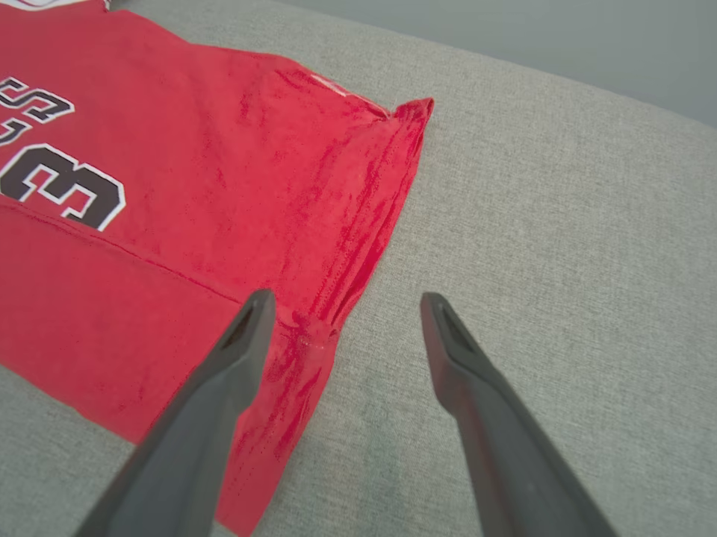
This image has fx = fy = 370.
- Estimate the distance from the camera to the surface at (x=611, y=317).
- About 20.9 cm.
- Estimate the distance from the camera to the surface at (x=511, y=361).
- About 19.2 cm.
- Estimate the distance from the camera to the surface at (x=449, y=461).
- About 17.2 cm.
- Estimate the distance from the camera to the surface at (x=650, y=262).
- About 22.7 cm.
